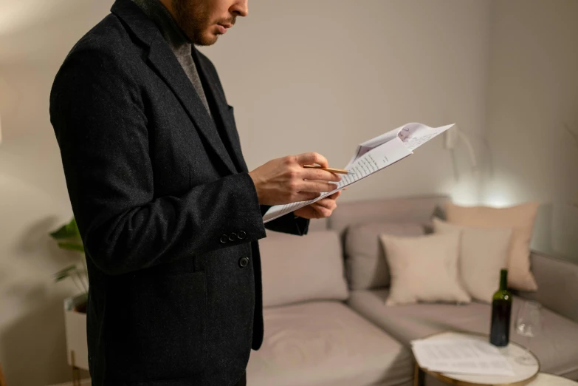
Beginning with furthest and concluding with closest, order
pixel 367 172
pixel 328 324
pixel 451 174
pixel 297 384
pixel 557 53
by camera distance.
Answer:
pixel 451 174, pixel 557 53, pixel 328 324, pixel 297 384, pixel 367 172

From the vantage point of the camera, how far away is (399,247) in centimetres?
242

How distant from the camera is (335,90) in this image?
2.75 meters

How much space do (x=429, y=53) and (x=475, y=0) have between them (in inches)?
18.1

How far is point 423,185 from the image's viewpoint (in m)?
3.06

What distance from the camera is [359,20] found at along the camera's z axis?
2721 millimetres

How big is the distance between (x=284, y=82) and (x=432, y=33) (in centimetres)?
102

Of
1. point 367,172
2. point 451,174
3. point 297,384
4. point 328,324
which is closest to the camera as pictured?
point 367,172

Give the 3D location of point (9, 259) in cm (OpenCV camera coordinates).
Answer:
(-134, 32, 225)

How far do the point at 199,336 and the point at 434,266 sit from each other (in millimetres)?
1685

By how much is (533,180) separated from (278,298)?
168 cm

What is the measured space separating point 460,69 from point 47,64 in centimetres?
240

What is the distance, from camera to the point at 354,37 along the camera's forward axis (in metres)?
2.73

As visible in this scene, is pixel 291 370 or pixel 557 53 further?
pixel 557 53

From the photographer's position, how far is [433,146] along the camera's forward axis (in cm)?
305

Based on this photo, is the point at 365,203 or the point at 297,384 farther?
the point at 365,203

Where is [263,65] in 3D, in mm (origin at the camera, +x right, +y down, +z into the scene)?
(-142, -699, 2570)

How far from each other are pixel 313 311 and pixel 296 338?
29cm

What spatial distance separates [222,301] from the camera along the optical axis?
96 centimetres

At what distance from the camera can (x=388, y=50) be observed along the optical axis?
9.27 ft

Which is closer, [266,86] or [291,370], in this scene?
[291,370]

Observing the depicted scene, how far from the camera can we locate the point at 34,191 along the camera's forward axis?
89.0 inches

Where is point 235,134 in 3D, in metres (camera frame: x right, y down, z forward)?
(-0.13, -0.15, 1.17)
